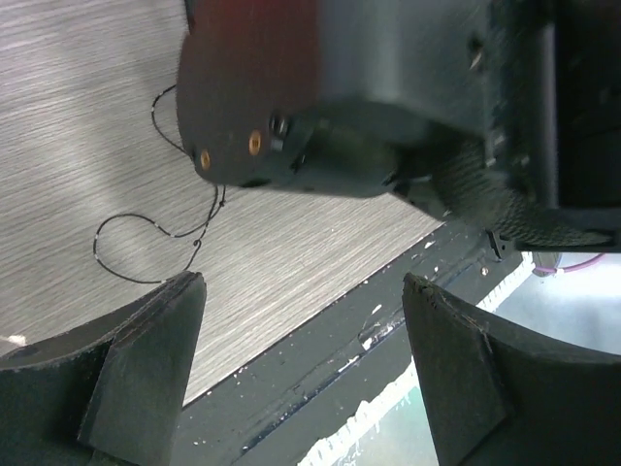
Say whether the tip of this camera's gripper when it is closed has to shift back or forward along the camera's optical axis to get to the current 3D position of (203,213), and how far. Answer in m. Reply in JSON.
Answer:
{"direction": "forward", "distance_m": 0.135}

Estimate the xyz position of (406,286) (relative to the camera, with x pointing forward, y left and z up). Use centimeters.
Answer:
(14.3, -3.6, -1.9)

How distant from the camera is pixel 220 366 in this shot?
0.290 metres

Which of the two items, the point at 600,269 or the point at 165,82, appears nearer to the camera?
the point at 165,82

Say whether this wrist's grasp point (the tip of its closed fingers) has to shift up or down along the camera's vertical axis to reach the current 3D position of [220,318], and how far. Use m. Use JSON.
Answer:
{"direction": "down", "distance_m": 0.046}

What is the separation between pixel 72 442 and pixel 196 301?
0.232ft

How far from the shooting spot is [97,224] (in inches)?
9.84

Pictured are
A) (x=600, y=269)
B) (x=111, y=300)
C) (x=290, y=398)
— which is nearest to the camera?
(x=111, y=300)

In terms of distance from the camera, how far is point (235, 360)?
296 millimetres

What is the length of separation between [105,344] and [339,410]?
0.302 m

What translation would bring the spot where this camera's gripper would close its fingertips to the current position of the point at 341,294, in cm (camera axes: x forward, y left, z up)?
(19.7, -3.0, -3.6)

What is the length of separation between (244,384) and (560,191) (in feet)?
0.870

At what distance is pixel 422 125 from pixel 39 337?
259 mm

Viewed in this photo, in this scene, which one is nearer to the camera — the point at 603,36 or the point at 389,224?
the point at 603,36

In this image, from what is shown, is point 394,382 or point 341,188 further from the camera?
point 394,382

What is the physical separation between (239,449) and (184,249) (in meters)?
0.164

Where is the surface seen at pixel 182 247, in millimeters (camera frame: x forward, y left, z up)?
(277, 94, -9)

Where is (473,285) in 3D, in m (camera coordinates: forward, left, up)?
(0.434, -0.186, -0.058)

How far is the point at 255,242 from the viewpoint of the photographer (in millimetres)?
305

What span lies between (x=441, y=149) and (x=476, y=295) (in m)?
0.379

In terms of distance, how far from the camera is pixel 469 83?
89mm

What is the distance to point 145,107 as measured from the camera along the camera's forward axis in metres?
0.264

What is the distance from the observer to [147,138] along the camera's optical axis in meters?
0.265

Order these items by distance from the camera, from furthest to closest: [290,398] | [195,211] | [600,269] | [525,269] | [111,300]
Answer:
[600,269], [525,269], [290,398], [195,211], [111,300]

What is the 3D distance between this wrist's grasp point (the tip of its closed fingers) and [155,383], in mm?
65

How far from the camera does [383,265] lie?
0.371 meters

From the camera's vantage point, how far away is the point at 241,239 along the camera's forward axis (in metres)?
0.299
